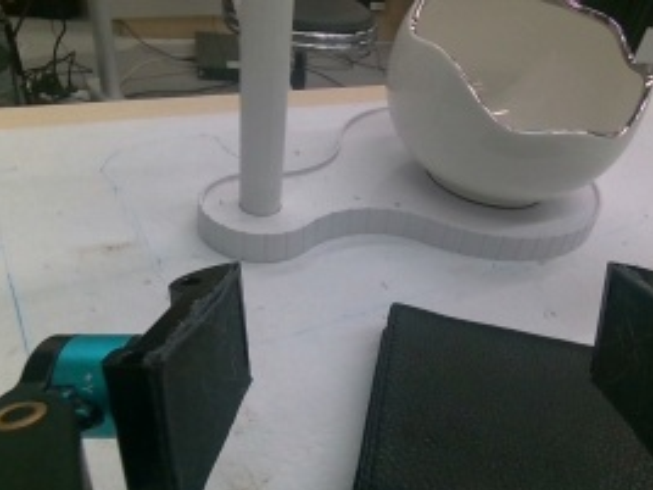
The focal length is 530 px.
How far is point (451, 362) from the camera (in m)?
0.20
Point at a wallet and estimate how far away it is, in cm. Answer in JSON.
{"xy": [510, 474], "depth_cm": 16.4}
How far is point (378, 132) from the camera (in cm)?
34.9
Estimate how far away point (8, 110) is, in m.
0.33
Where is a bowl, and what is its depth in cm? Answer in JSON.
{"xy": [520, 88], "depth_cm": 33.6}
